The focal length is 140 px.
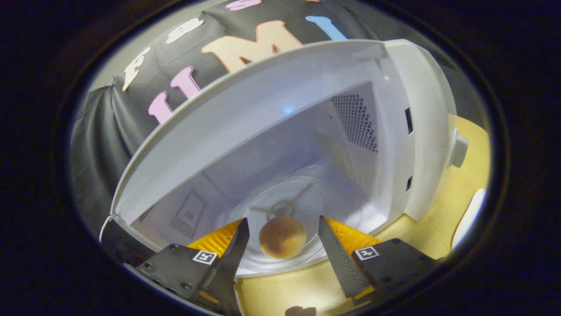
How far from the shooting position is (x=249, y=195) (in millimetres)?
293

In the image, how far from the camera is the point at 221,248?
70 millimetres

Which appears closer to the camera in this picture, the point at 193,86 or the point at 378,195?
the point at 378,195

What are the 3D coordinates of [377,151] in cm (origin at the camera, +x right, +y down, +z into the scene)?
(8.7, -1.0, 10.7)

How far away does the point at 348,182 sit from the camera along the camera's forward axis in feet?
0.689

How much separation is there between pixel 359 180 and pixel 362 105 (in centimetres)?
12.1

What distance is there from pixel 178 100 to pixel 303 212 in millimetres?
599

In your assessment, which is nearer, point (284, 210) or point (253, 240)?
point (253, 240)

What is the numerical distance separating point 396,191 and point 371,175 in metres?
0.038

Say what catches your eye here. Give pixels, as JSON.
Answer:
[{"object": "white microwave oven", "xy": [421, 131]}, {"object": "round golden-brown bun", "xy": [282, 238]}, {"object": "clear glass turntable", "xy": [332, 206]}]

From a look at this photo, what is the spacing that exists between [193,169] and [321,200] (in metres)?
0.197

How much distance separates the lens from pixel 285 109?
0.195 feet

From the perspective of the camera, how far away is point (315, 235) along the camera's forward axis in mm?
162

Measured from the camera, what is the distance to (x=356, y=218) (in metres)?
0.157

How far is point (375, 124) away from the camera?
9.0cm

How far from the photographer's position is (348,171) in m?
0.192

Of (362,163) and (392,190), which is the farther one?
(362,163)

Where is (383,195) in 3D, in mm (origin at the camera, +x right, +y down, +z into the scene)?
(117, 45, 127)
